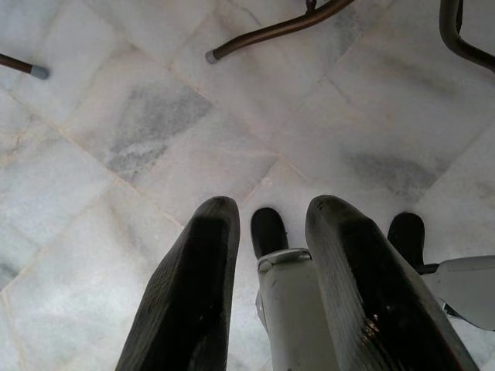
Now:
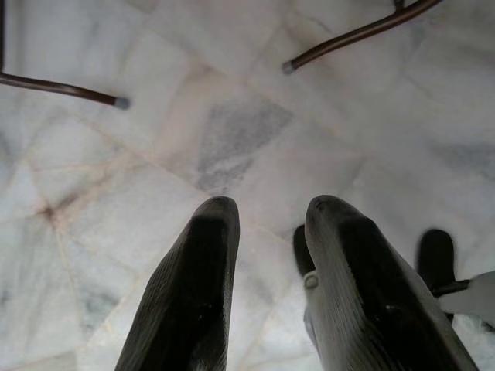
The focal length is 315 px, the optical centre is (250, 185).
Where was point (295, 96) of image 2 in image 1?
[216, 86]
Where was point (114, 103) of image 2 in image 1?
[32, 71]
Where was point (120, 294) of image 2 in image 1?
[20, 266]
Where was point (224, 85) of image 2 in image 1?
[148, 67]
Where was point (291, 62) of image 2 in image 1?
[214, 50]
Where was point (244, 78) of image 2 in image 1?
[169, 62]
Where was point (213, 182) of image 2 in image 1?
[125, 164]
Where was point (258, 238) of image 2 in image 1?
[163, 225]
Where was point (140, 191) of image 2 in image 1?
[51, 165]
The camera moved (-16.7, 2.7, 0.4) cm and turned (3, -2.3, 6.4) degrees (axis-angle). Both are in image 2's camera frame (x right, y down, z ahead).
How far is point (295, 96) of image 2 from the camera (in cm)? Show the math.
Same point in image 1: (216, 86)
Lens distortion: small
Without the rotation = (216, 86) rotated by (-3, 2.3, -6.4) degrees = (219, 108)
Parallax in x = 219 − 295 = -76 px
Pixels from centre = 219 − 250 = -31 px
Depth = (focal length × move right − pixels from centre × move ahead) / parallax = (315 × (-16.7) − (-31) × 0.4) / (-76) = (-5260.5 − (-12.4)) / (-76) = -5248.1 / (-76) = 69.1 cm
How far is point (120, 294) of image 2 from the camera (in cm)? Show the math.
Same point in image 1: (20, 266)
Lens distortion: small
Without the rotation = (20, 266) rotated by (-3, 2.3, -6.4) degrees = (46, 306)
Parallax in x = 46 − 120 = -74 px
Pixels from centre = 46 − 250 = -204 px
Depth = (focal length × move right − pixels from centre × move ahead) / parallax = (315 × (-16.7) − (-204) × 0.4) / (-74) = (-5260.5 − (-81.6)) / (-74) = -5178.9 / (-74) = 70.0 cm
